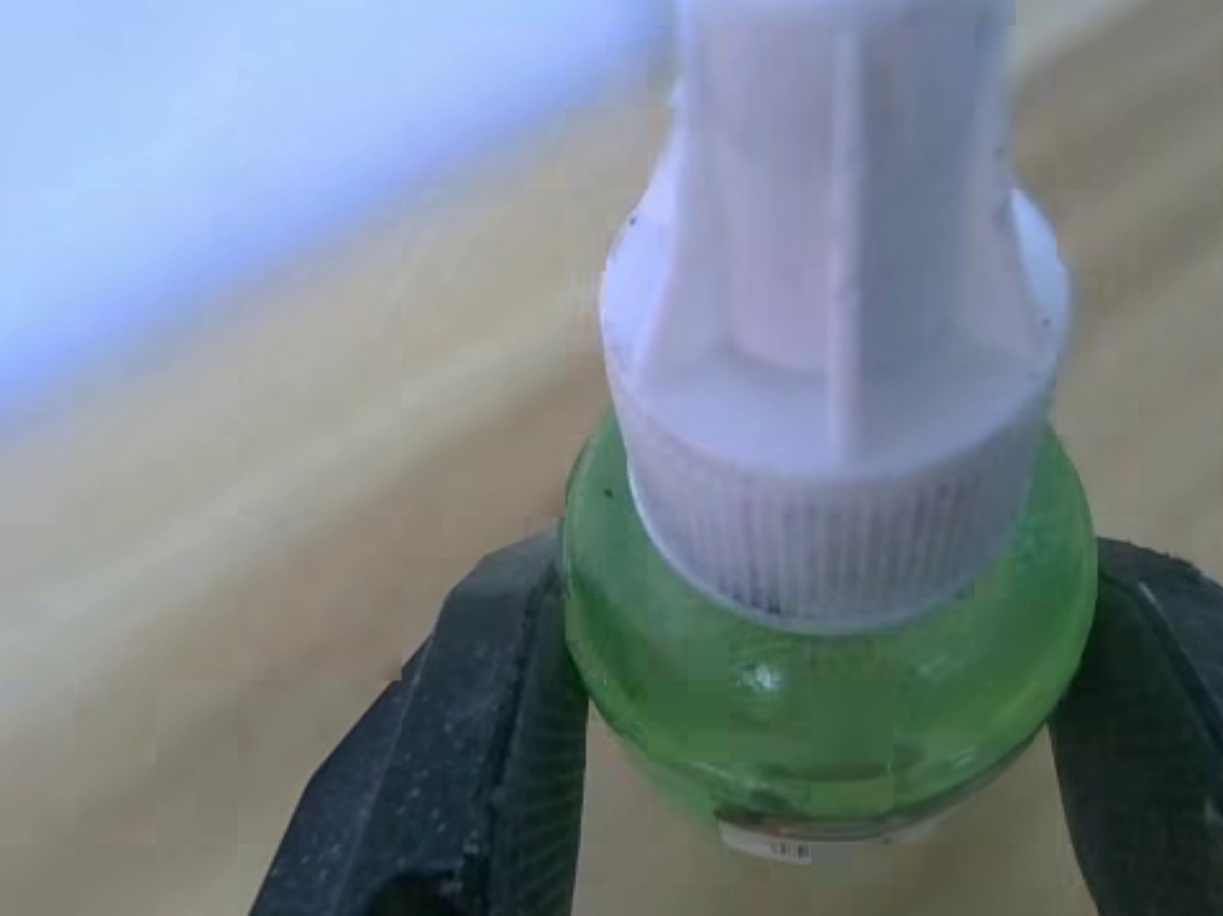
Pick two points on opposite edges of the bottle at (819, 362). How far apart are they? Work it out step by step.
Real span ~ 2.6 cm
Opposite edges: (607, 362), (1057, 362)
Apparent span = 1057 - 607 = 450 px
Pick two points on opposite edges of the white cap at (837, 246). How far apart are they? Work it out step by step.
Real span ~ 2.6 cm
Opposite edges: (617, 246), (1052, 246)
Apparent span = 1052 - 617 = 435 px
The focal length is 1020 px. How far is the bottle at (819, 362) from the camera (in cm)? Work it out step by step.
Depth = focal length * real span / apparent span = 1020 * 2.6 / 450 = 5.9 cm
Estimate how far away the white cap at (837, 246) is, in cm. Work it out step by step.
Depth = focal length * real span / apparent span = 1020 * 2.6 / 435 = 6.1 cm
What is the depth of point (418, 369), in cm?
17.1
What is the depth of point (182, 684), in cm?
14.3
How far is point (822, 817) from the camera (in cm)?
7.1
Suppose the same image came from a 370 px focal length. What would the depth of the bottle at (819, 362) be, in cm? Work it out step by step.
Depth = focal length * real span / apparent span = 370 * 2.6 / 450 = 2.1 cm
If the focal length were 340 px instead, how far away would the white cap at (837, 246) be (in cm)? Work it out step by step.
Depth = focal length * real span / apparent span = 340 * 2.6 / 435 = 2.0 cm
